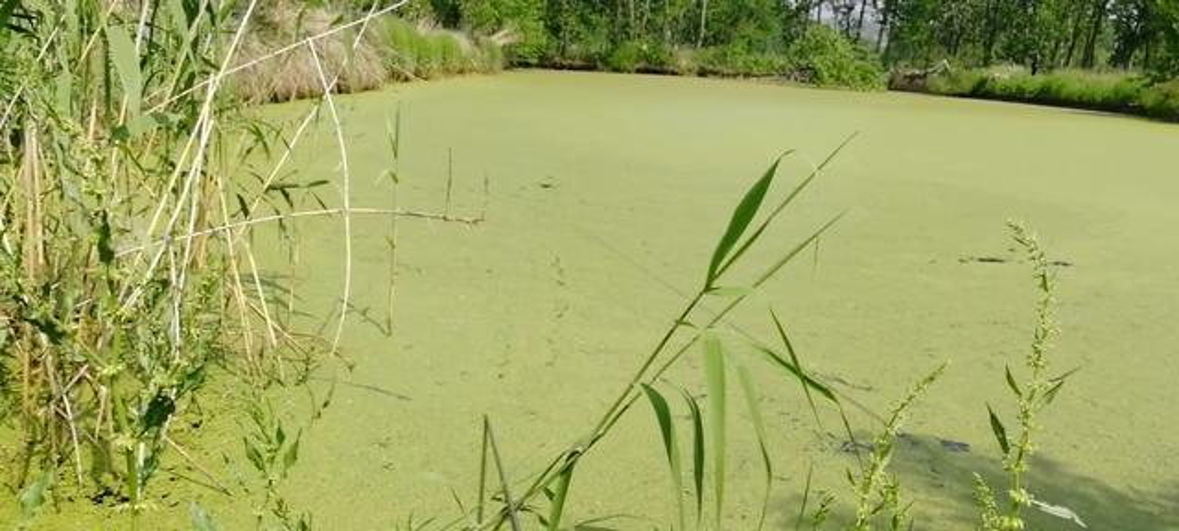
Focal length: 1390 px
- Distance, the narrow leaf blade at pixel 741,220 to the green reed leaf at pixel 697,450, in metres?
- ~0.322 m
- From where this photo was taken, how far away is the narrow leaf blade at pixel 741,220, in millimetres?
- ~1920 mm
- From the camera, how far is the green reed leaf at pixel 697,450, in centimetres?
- ~186.6 cm
